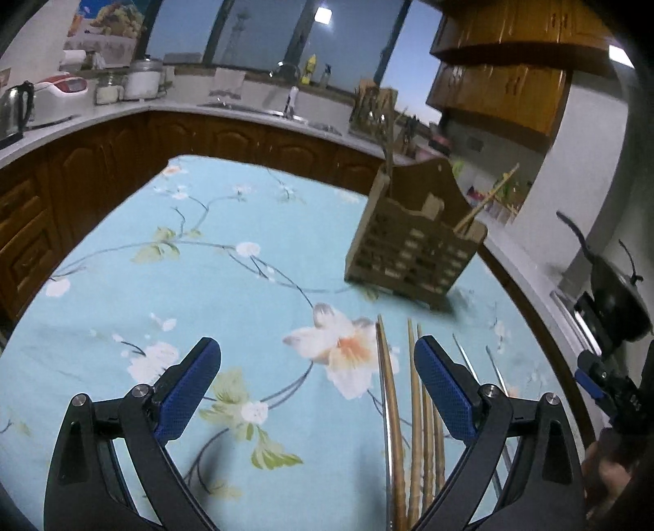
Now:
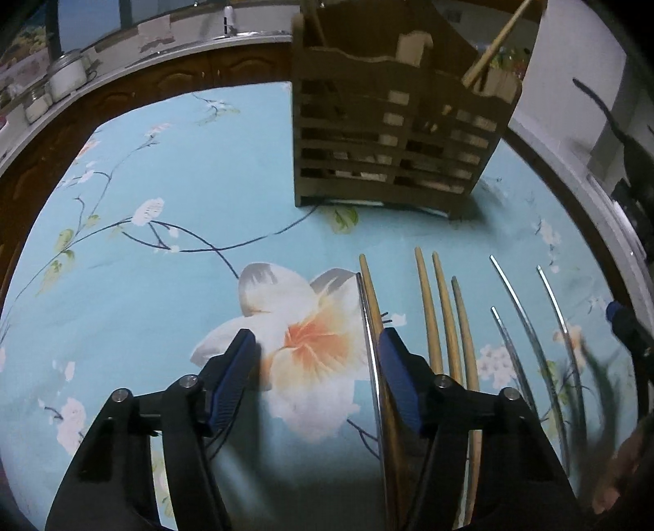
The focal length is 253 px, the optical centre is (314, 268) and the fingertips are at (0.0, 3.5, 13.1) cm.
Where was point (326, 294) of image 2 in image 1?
[359, 329]
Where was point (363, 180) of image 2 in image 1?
[385, 275]
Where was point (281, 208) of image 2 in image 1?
[336, 278]
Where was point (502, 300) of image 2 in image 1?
[458, 360]
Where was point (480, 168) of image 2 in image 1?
[454, 280]
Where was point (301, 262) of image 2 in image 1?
[346, 310]
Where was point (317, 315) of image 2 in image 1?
[354, 336]
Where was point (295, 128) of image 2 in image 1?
[363, 237]
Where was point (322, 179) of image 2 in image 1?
[364, 268]
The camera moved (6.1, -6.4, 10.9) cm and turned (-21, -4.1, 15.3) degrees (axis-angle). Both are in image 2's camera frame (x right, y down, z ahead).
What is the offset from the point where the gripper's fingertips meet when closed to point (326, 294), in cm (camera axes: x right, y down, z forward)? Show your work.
Same point in image 1: (359, 329)
Lens distortion: small
Corrected for the turn = (359, 329) rotated by (21, 4.1, -15.3) degrees = (380, 220)
Shift in y = 220 - 294 = -74 px
Pixels from centre = 220 - 268 = -48 px
Depth = (focal length * move down - pixels from centre * move ahead) / shift = (253 * (-6.4) - (-48) * 10.9) / (-74) = (-1619.2 - (-523.2)) / (-74) = -1096 / (-74) = 14.8 cm
Right of the camera = (x - centre x) * depth / focal length = (326 - 314) * 14.8 / 253 = 0.7 cm
Down from the camera = (y - centre y) * depth / focal length = (294 - 268) * 14.8 / 253 = 1.5 cm
Offset = (right, down, depth) - fingertips = (0.7, 1.5, 14.8) - (0.0, 3.5, 13.1) = (0.7, -2.0, 1.7) cm
Is that point where the fingertips would close? no
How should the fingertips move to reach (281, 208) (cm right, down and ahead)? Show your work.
Same point in image 1: (336, 278)
Lens distortion: small
Corrected for the turn = (336, 278) rotated by (21, 4.1, -15.3) degrees = (345, 174)
Shift in x = 345 - 281 = 64 px
Pixels from centre = 345 - 314 = 31 px
Depth = (focal length * move right - pixels from centre * move ahead) / shift = (253 * 6.1 - 31 * 10.9) / 64 = (1543.3 - 337.9) / 64 = 1205.4 / 64 = 18.8 cm
Right of the camera = (x - centre x) * depth / focal length = (281 - 314) * 18.8 / 253 = -2.5 cm
Down from the camera = (y - centre y) * depth / focal length = (208 - 268) * 18.8 / 253 = -4.5 cm
Offset = (right, down, depth) - fingertips = (-2.5, -4.5, 18.8) - (0.0, 3.5, 13.1) = (-2.5, -8.0, 5.7) cm
Is that point where the fingertips would close? no
